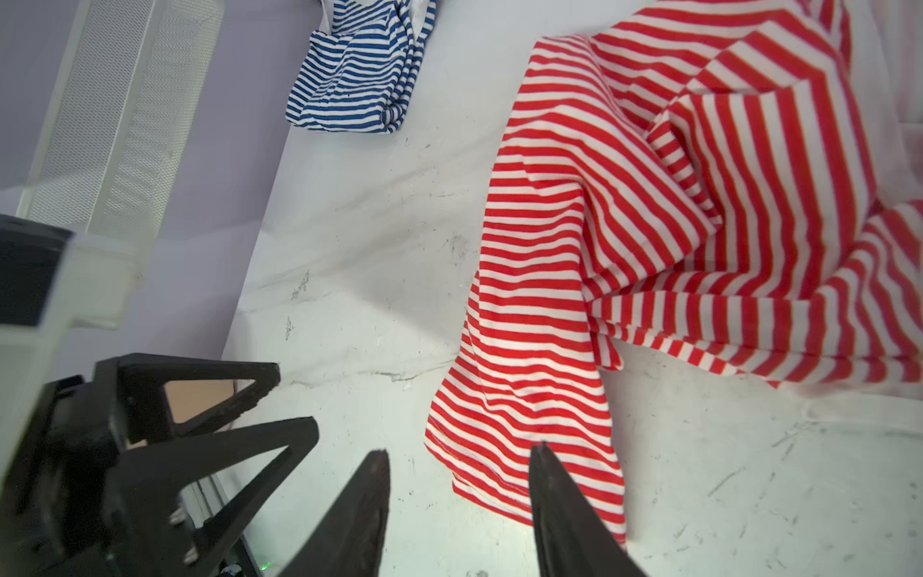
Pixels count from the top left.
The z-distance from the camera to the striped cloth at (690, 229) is 16.0 cm.
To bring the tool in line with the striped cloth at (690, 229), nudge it right.
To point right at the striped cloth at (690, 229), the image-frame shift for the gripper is up.
